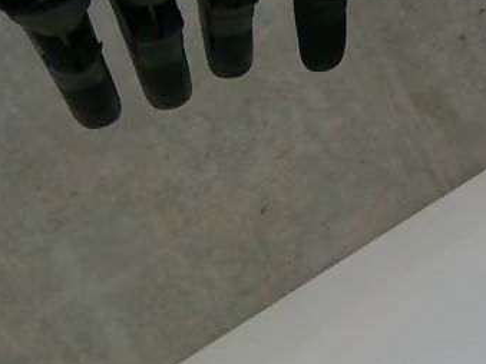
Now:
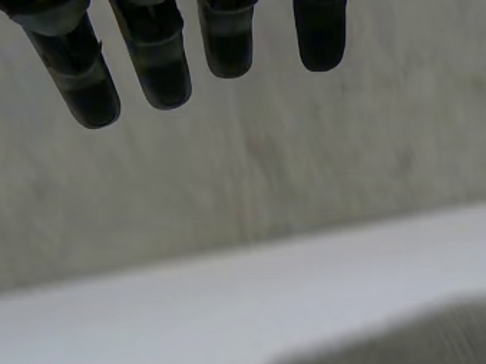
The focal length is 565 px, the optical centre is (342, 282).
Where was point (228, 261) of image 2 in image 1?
[438, 212]
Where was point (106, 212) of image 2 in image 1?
[321, 209]
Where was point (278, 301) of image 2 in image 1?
out of view
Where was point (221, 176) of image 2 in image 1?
[402, 140]
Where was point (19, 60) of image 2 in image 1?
[215, 109]
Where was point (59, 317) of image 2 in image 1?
[331, 305]
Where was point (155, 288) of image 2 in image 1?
[392, 256]
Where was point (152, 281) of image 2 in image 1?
[384, 252]
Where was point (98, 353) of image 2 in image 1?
[392, 316]
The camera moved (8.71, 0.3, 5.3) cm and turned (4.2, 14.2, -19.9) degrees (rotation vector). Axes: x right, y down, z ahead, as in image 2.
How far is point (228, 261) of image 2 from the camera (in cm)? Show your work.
Match in image 1: (438, 212)
Lens distortion: small
Without the rotation = (438, 212) rotated by (-4.2, -14.2, 19.9) degrees = (310, 266)
Parallax in x = 310 - 228 = 82 px
Pixels from centre = 310 - 342 = -32 px
Depth = (focal length * move right - pixels from centre * move ahead) / parallax = (565 * 8.71 - (-32) * 5.3) / 82 = (4921.15 - (-169.6)) / 82 = 5090.75 / 82 = 62.1 cm
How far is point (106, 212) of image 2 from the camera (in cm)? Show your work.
Match in image 1: (321, 209)
Lens distortion: small
Without the rotation = (321, 209) rotated by (-4.2, -14.2, 19.9) degrees = (200, 221)
Parallax in x = 200 - 106 = 94 px
Pixels from centre = 200 - 342 = -142 px
Depth = (focal length * move right - pixels from centre * move ahead) / parallax = (565 * 8.71 - (-142) * 5.3) / 94 = (4921.15 - (-752.6)) / 94 = 5673.75 / 94 = 60.4 cm
